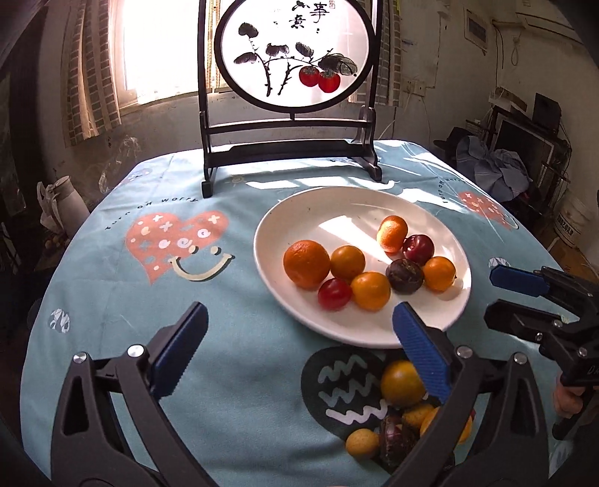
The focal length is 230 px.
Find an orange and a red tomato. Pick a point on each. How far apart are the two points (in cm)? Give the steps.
Orange: pixel (306, 262), depth ≈ 20.8 cm
Red tomato: pixel (336, 291), depth ≈ 19.9 cm
Offset across the image ≈ 3.6 cm
Depth offset = 20.8 - 19.9 = 0.9 cm
Straight-line distance = √(offset across the image² + depth offset²) = √(3.6² + 0.9²) = 3.7 cm
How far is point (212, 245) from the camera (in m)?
0.278
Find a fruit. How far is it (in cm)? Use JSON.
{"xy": [402, 387], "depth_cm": 12.9}
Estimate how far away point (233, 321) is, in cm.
19.9
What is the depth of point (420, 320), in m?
0.089
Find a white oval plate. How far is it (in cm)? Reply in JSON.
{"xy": [336, 217], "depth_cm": 32.6}
